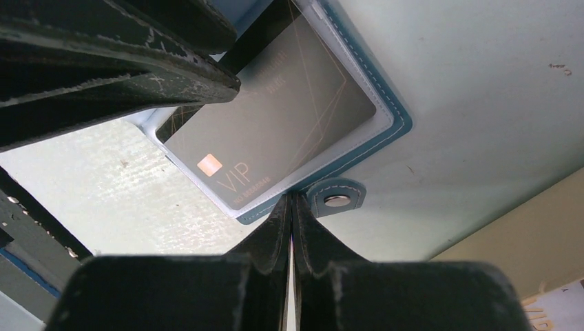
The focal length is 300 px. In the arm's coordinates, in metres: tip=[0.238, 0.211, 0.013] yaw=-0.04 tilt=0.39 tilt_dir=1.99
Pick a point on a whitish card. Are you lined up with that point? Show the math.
Whitish card: pixel (551, 311)
Spot straight below the gripper: (292, 195)
Offset right in the picture: about 0.122 m
Offset up in the picture: about -0.033 m
Picture right, in the arm's axes = (cos(yaw), sin(yaw)) = (cos(-0.04), sin(-0.04)) = (0.999, -0.040)
Picture up, in the arm's axes = (-sin(yaw), cos(yaw)) = (0.040, 0.999)
Move = offset right * picture right + offset up * picture up = 0.122 * (0.999, -0.040) + (-0.033) * (0.040, 0.999) = (0.121, -0.038) m
Target = tip + move = (0.238, 0.211) + (0.121, -0.038) = (0.359, 0.173) m
Distance to move = sqrt(0.121^2 + (-0.038)^2) = 0.127 m
Lined up (within 0.02 m)? 0.127 >= 0.02, so no
